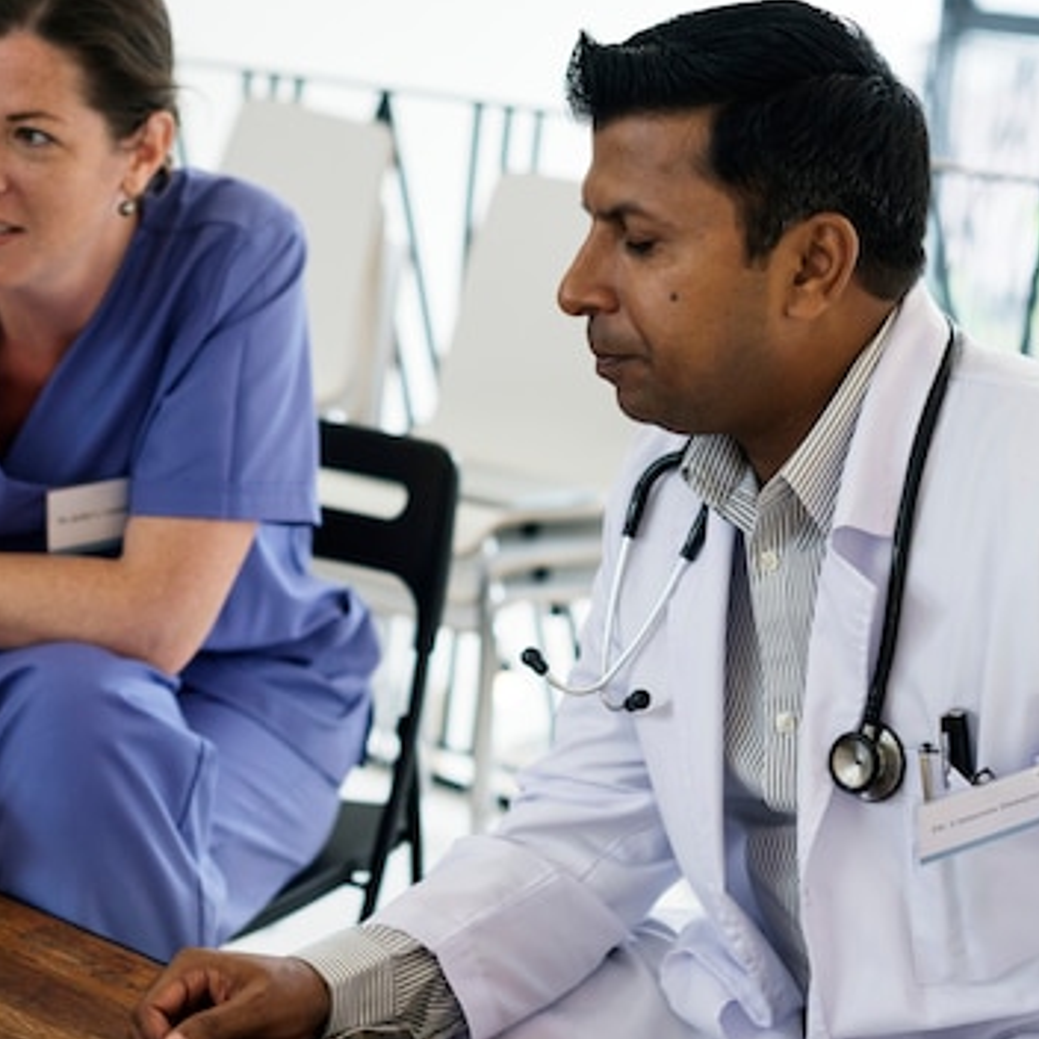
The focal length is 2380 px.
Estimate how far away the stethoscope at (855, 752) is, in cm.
150.5
